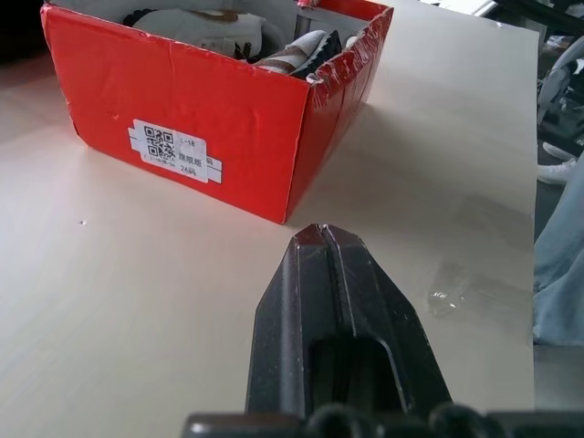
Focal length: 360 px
Given the surface at <78, 374> and the surface at <494, 344>, return the one farther from the camera.
the surface at <494, 344>
Given the surface at <126, 329> and the surface at <89, 183>, return the one farther from the camera.
the surface at <89, 183>
Given the surface at <77, 375> and the surface at <338, 235>, return the one farther from the camera.
the surface at <77, 375>
Estimate how far from the lens the surface at <80, 48> is. Answer in cm. A rough figure will do. Don't use digits.
nineteen centimetres
Now find how far the surface at <338, 235> is from the surface at <78, 374>. Answer in cm. A rough figure will do. Don't use digits.
twelve centimetres
If you stretched a string from the surface at <77, 375> straight to the surface at <89, 183>, how long would it be, in cm? A rough figure will do. Don't use digits.
eleven centimetres
Next, the distance between the surface at <80, 48> and the surface at <494, 344>. Answer in cm. A rough figure will do. Don't use digits.
twenty-six centimetres
